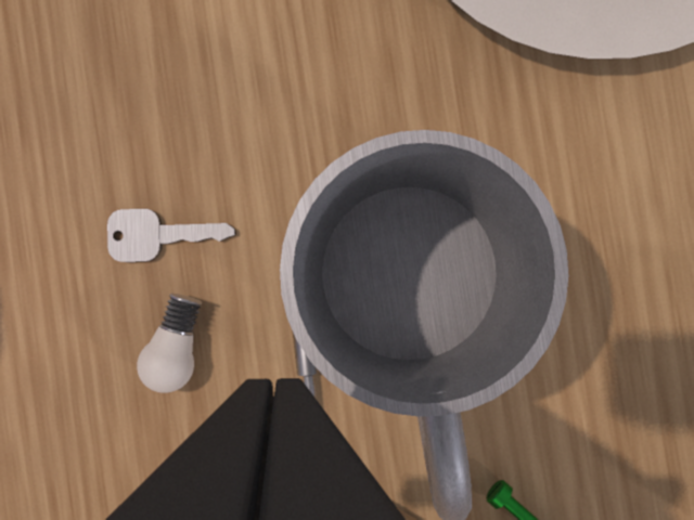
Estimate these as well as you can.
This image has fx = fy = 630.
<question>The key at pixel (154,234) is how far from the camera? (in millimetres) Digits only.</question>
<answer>229</answer>
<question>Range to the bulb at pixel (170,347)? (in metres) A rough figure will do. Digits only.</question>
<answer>0.21</answer>
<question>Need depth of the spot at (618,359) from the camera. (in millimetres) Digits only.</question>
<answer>223</answer>
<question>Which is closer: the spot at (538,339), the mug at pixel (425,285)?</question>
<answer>spot at (538,339)</answer>
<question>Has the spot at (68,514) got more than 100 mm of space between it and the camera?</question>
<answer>Yes.</answer>
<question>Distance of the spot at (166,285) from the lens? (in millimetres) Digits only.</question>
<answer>232</answer>
